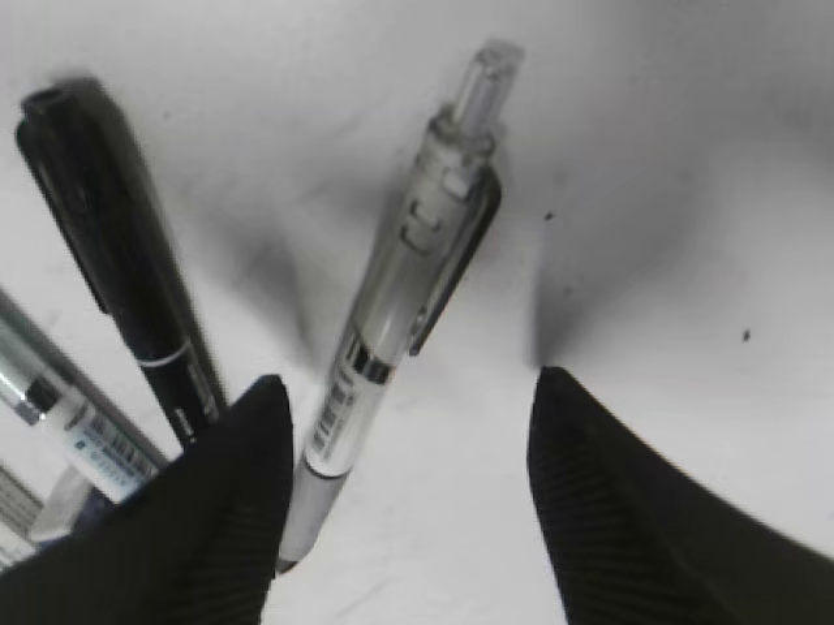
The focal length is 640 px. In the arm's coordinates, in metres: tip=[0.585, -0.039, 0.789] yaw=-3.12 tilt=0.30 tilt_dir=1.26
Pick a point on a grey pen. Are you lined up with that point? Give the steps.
Grey pen: at (391, 313)
Where the gripper would land: (419, 363)
Gap right in the picture ≈ -0.005 m
Gap up in the picture ≈ 0.022 m
Picture right, in the arm's axes = (cos(yaw), sin(yaw)) = (cos(-3.12), sin(-3.12)) = (-1.000, -0.022)
Picture up, in the arm's axes = (-sin(yaw), cos(yaw)) = (0.022, -1.000)
Move = gap right × picture right + gap up × picture up = -0.005 × (-1.000, -0.022) + 0.022 × (0.022, -1.000) = (0.005, -0.022) m
Target = tip + move = (0.585, -0.039) + (0.005, -0.022) = (0.590, -0.061) m
Distance to move = √(0.005² + (-0.022)²) = 0.023 m
Lined up (within 0.02 m)? 0.023 ≥ 0.02, so no
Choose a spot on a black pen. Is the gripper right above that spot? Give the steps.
Black pen: at (124, 261)
Where the gripper would land: (419, 363)
Gap right in the picture ≈ -0.050 m
Gap up in the picture ≈ 0.030 m
Picture right, in the arm's axes = (cos(yaw), sin(yaw)) = (cos(-3.12), sin(-3.12)) = (-1.000, -0.022)
Picture up, in the arm's axes = (-sin(yaw), cos(yaw)) = (0.022, -1.000)
Move = gap right × picture right + gap up × picture up = -0.050 × (-1.000, -0.022) + 0.030 × (0.022, -1.000) = (0.051, -0.029) m
Target = tip + move = (0.585, -0.039) + (0.051, -0.029) = (0.636, -0.068) m
Distance to move = √(0.051² + (-0.029)²) = 0.059 m
Lined up (within 0.02 m)? 0.059 ≥ 0.02, so no
